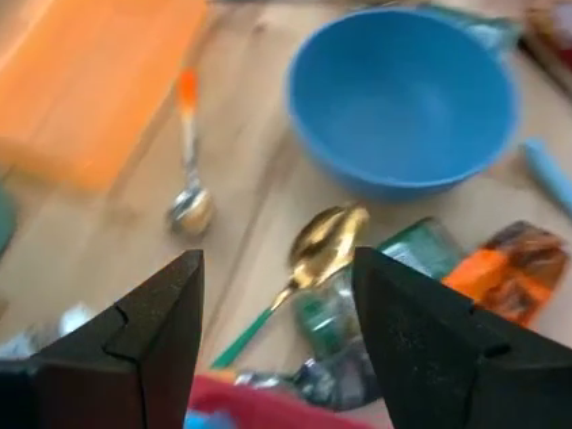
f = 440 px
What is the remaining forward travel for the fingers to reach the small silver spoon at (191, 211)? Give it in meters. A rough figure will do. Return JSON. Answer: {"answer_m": 0.20}
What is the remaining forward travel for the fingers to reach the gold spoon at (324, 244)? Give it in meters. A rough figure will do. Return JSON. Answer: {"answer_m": 0.16}
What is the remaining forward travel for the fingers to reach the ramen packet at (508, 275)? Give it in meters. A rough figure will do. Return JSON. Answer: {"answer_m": 0.14}
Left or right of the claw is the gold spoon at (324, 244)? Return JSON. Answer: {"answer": "right"}
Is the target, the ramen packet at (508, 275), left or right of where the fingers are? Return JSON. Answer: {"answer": "right"}
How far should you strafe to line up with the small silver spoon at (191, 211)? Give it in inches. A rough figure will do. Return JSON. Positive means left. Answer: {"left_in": 2}
